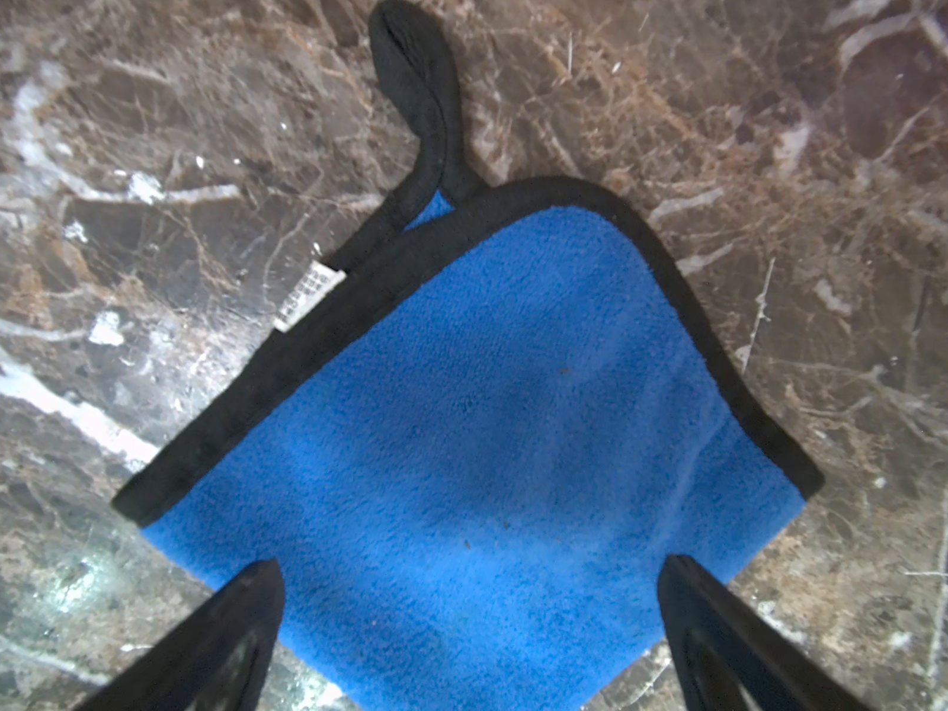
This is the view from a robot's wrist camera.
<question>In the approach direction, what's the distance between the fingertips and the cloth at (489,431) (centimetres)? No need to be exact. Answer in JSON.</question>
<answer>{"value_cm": 3}</answer>
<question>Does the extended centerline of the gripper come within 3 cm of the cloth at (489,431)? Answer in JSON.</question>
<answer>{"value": true}</answer>
